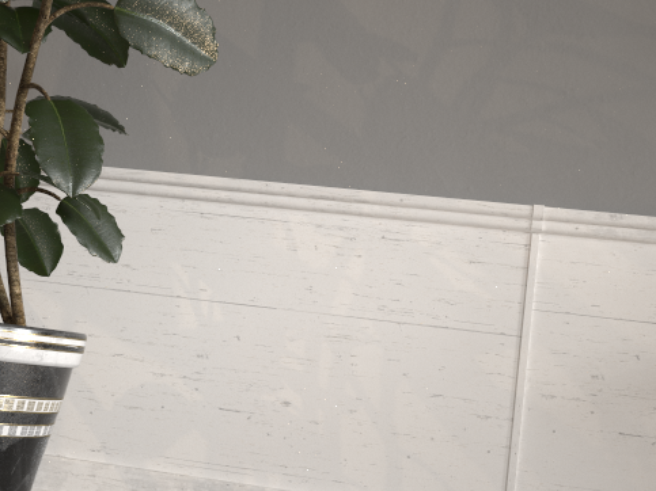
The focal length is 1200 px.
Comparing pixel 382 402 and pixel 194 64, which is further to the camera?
pixel 382 402

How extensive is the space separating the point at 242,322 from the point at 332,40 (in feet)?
1.70

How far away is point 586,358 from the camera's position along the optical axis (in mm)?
2004

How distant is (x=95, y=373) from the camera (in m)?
2.09

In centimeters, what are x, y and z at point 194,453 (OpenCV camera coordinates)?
(-23, 36, 206)

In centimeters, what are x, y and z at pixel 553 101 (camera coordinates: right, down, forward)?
(37, -24, 206)

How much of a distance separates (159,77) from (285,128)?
0.82ft

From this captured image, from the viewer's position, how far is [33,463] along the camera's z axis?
1.62 metres

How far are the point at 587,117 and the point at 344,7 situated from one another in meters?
0.46

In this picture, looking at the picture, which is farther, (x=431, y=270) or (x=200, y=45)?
(x=431, y=270)

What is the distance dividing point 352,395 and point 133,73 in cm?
69

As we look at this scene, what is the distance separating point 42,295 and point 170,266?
241 millimetres

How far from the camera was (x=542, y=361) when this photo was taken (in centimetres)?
201

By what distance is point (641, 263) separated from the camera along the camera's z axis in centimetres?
201

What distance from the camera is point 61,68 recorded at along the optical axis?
217 cm

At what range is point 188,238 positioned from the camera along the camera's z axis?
82.7 inches

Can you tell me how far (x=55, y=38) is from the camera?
217 centimetres

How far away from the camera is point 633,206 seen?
2025mm

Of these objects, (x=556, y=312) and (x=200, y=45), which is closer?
(x=200, y=45)

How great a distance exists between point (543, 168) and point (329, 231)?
37 centimetres

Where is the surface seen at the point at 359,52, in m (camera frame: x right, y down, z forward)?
(0.05, -0.34, 2.11)
